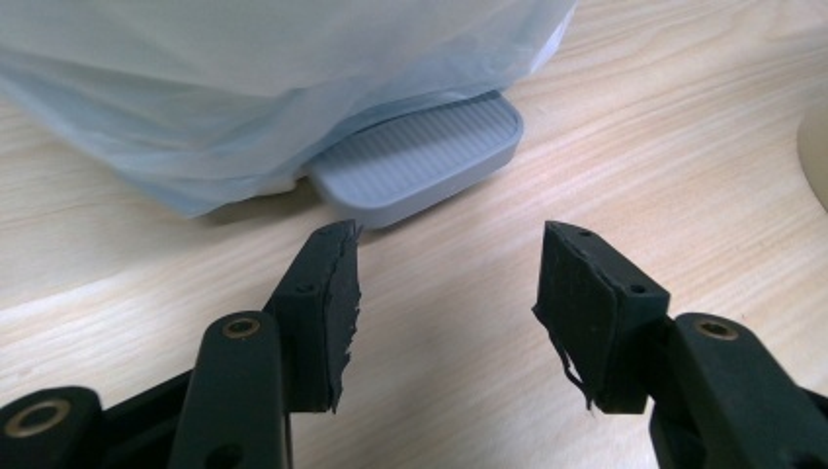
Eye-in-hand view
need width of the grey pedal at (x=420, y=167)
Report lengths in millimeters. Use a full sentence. The physical width of the grey pedal at (x=420, y=167) comes out to 28 mm.
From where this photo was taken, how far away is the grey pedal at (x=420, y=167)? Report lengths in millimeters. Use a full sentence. The grey pedal at (x=420, y=167) lies at roughly 123 mm from the camera.
